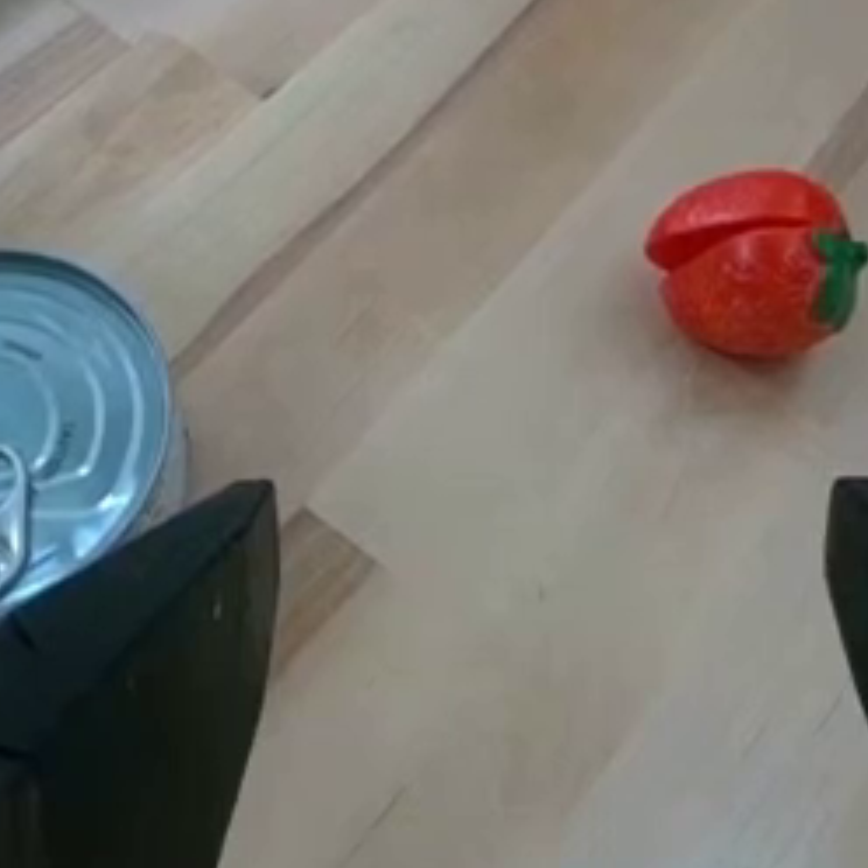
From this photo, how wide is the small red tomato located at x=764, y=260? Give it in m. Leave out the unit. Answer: 0.044
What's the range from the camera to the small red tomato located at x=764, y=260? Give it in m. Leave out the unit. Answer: 0.258
